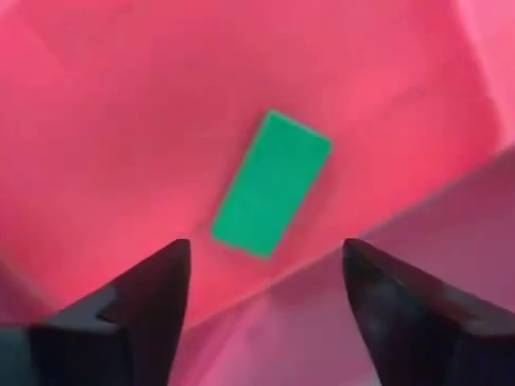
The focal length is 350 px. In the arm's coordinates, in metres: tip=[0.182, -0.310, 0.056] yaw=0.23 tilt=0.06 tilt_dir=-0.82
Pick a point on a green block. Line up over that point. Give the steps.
Green block: at (290, 150)
Where the gripper would land: (257, 193)
Gap right in the picture ~ 0.014 m
Gap up in the picture ~ 0.019 m
Picture right, in the arm's axes = (cos(yaw), sin(yaw)) = (cos(0.23), sin(0.23)) = (0.974, 0.228)
Picture up, in the arm's axes = (-sin(yaw), cos(yaw)) = (-0.228, 0.974)
Move = gap right * picture right + gap up * picture up = 0.014 * (0.974, 0.228) + 0.019 * (-0.228, 0.974) = (0.009, 0.022) m
New position = tip + move = (0.182, -0.310) + (0.009, 0.022) = (0.191, -0.288) m
Distance to move = sqrt(0.009**2 + 0.022**2) = 0.024 m
Lined up already (within 0.02 m)? 0.024 >= 0.02, so no
